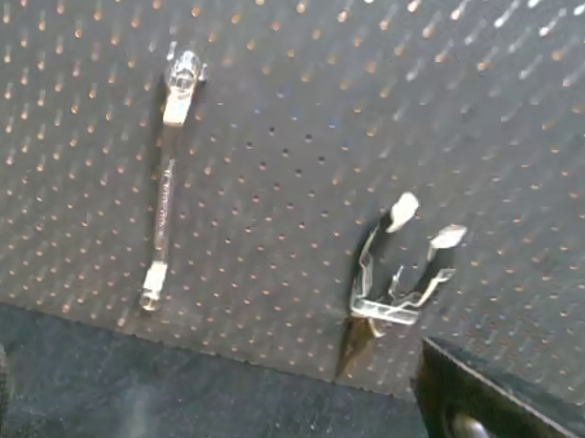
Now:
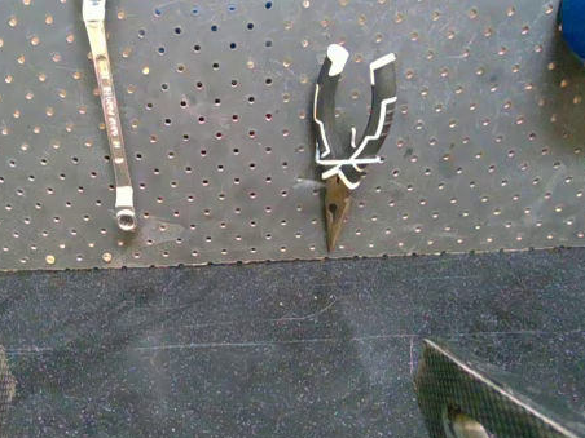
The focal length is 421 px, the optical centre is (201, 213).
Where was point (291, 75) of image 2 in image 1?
[349, 214]
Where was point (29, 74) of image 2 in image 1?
[94, 143]
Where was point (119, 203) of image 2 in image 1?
[147, 285]
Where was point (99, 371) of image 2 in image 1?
out of view
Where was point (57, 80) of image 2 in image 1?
[119, 156]
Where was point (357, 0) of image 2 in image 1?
[435, 165]
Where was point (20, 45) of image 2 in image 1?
[93, 117]
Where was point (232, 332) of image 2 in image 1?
out of view
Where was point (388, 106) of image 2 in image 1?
[437, 281]
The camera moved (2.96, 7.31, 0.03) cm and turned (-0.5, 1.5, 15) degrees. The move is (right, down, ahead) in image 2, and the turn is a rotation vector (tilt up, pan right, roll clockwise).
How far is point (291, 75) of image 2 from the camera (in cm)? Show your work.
Match in image 1: (349, 214)
Lens distortion: small
Corrected for the turn = (349, 214) rotated by (0.5, -1.5, -15) degrees = (332, 174)
Disparity in y = 174 - 75 = 99 px
Pixels from centre = 174 - 213 = -39 px
Depth = (focal length · move down - pixels from centre · move ahead) / disparity = (421 · 7.31 - (-39) · 0.03) / 99 = (3077.51 - (-1.17)) / 99 = 3078.68 / 99 = 31.1 cm
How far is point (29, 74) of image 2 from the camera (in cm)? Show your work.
Match in image 1: (94, 143)
Lens distortion: small
Corrected for the turn = (94, 143) rotated by (0.5, -1.5, -15) degrees = (67, 171)
Disparity in y = 171 - 74 = 97 px
Pixels from centre = 171 - 213 = -42 px
Depth = (focal length · move down - pixels from centre · move ahead) / disparity = (421 · 7.31 - (-42) · 0.03) / 97 = (3077.51 - (-1.26)) / 97 = 3078.77 / 97 = 31.7 cm
